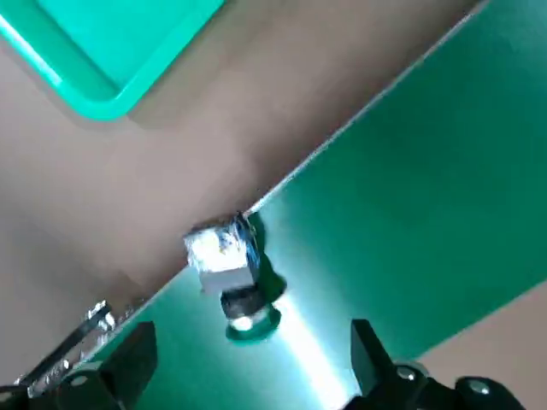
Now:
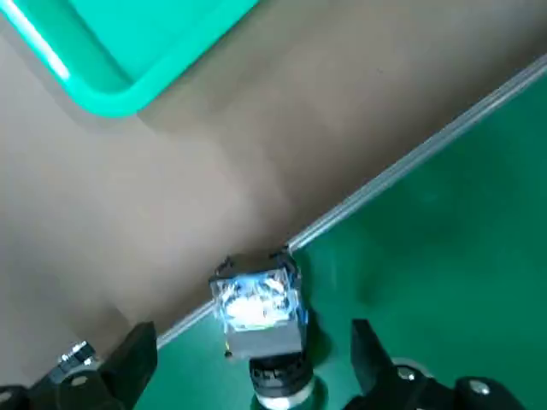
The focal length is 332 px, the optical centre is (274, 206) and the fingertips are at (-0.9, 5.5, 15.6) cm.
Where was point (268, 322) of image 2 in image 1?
[228, 265]
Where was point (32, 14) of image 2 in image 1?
[28, 34]
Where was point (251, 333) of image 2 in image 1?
[217, 274]
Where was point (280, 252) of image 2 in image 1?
[234, 215]
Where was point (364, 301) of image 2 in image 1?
[307, 247]
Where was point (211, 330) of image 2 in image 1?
[192, 278]
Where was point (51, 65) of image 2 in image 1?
[52, 81]
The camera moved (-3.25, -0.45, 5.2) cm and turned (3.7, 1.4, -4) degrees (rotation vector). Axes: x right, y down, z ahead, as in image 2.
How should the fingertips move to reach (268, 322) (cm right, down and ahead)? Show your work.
Match in image 1: (228, 265)
Lens distortion: small
Without the rotation = (228, 265) rotated by (-3.7, -1.4, 4) degrees = (214, 284)
Shift in x = 214 - 268 = -54 px
Pixels from centre = 214 - 274 = -60 px
Depth = (focal length * move right - pixels from centre * move ahead) / shift = (332 * (-3.25) - (-60) * 5.2) / (-54) = (-1079 - (-312)) / (-54) = -767 / (-54) = 14.2 cm
Right of the camera = (x - centre x) * depth / focal length = (268 - 274) * 14.2 / 332 = -0.3 cm
Down from the camera = (y - centre y) * depth / focal length = (322 - 206) * 14.2 / 332 = 5.0 cm
From the fingertips = (right, down, depth) - fingertips = (-0.3, 5.0, 14.2) - (-0.9, 5.5, 15.6) = (0.6, -0.5, -1.4) cm
Between the fingers? yes
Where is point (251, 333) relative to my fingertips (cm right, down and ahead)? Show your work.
Match in image 1: (217, 274)
Lens distortion: small
Without the rotation = (217, 274) rotated by (-3.7, -1.4, 4) degrees = (202, 292)
Shift in x = 202 - 251 = -49 px
Pixels from centre = 202 - 274 = -72 px
Depth = (focal length * move right - pixels from centre * move ahead) / shift = (332 * (-3.25) - (-72) * 5.2) / (-49) = (-1079 - (-374.4)) / (-49) = -704.6 / (-49) = 14.4 cm
Right of the camera = (x - centre x) * depth / focal length = (251 - 274) * 14.4 / 332 = -1.0 cm
Down from the camera = (y - centre y) * depth / focal length = (333 - 206) * 14.4 / 332 = 5.5 cm
From the fingertips = (right, down, depth) - fingertips = (-1.0, 5.5, 14.4) - (-0.9, 5.5, 15.6) = (-0.1, 0.0, -1.2) cm
Between the fingers? yes
